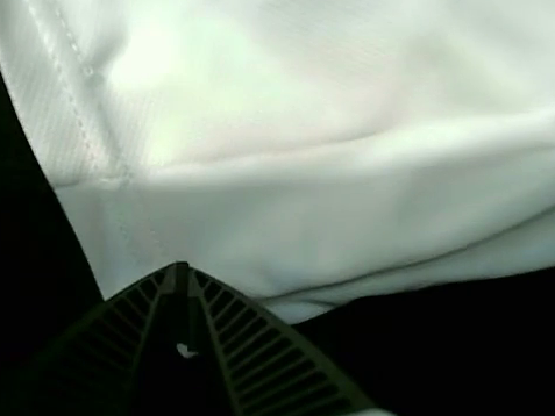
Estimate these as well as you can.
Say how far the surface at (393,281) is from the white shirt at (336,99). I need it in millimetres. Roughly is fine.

56 millimeters.

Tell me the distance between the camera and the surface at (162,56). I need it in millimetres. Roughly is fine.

146 millimeters.

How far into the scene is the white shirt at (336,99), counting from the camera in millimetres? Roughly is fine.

149 millimeters.

